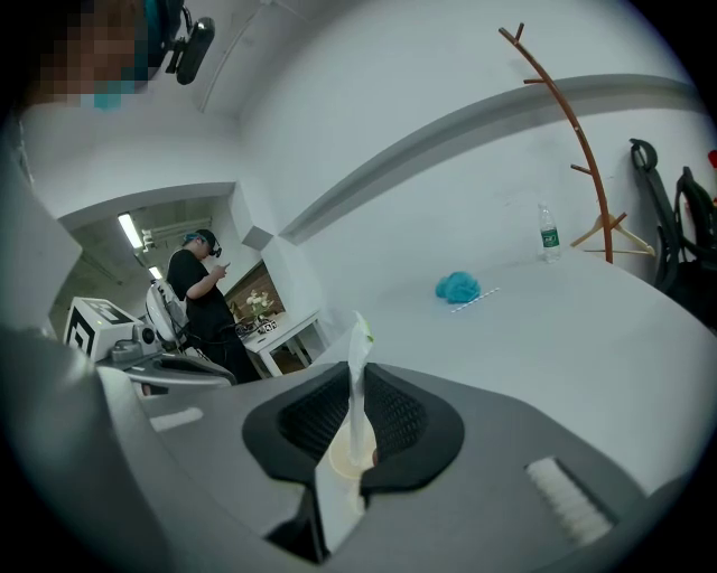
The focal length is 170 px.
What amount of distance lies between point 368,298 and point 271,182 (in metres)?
1.272

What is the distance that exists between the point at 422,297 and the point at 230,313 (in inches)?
48.97

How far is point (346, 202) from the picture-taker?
3.581 feet

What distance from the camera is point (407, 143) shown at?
70.8 cm

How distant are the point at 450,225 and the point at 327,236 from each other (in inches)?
34.31

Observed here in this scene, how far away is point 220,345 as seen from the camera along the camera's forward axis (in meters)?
0.857

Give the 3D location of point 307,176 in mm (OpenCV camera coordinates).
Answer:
(-357, -734, 1025)

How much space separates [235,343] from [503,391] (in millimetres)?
1315

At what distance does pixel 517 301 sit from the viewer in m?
0.370

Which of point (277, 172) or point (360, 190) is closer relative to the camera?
point (360, 190)

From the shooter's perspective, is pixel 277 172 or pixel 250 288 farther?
pixel 250 288

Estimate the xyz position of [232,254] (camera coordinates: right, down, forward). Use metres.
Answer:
(-2.044, -0.456, 2.335)

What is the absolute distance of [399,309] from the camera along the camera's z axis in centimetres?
71.1

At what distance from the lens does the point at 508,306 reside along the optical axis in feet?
1.243

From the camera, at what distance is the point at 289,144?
101.4cm

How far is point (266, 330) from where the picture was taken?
114.0 cm

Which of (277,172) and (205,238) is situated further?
(277,172)
